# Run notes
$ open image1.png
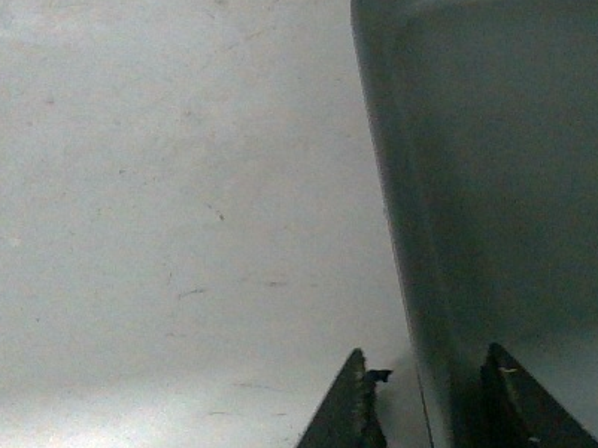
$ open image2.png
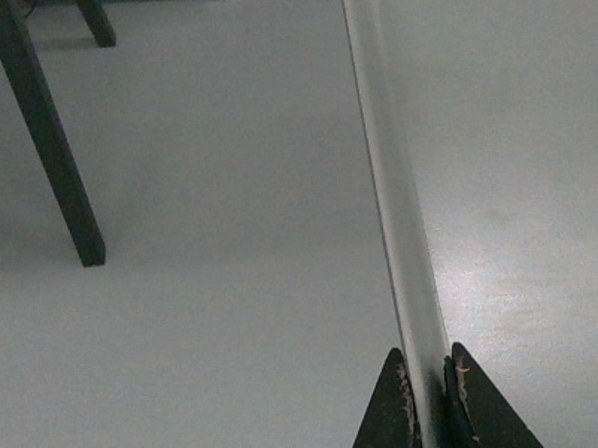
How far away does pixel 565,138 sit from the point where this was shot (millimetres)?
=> 121 mm
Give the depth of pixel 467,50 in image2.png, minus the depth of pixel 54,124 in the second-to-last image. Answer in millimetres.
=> -31 mm
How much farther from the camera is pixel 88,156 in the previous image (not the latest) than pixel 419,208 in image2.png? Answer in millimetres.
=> 40 mm
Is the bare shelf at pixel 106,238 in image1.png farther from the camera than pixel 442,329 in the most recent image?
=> yes
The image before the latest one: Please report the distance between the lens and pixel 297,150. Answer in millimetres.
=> 149 mm
